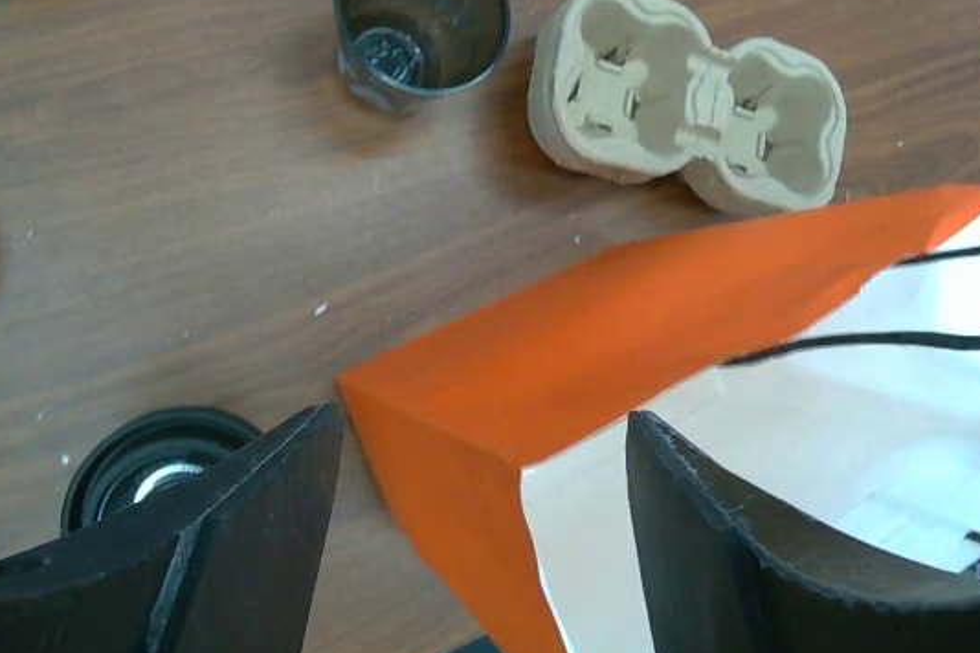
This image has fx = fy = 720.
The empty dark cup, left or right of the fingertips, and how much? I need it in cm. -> left by 4.7 centimetres
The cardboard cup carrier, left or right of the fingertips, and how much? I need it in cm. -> right by 11.4 centimetres
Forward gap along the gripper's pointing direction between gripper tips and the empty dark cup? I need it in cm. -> about 32.2 centimetres
